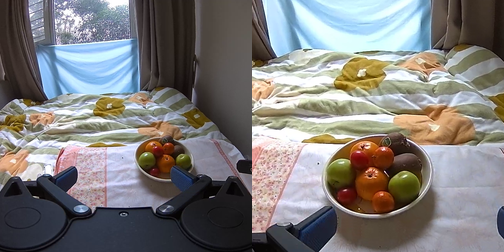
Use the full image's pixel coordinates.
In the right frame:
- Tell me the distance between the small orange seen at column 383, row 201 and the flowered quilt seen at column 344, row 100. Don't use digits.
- Seventy centimetres
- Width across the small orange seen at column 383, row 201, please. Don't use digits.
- Four centimetres
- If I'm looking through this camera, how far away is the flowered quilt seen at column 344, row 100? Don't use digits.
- Ninety-seven centimetres
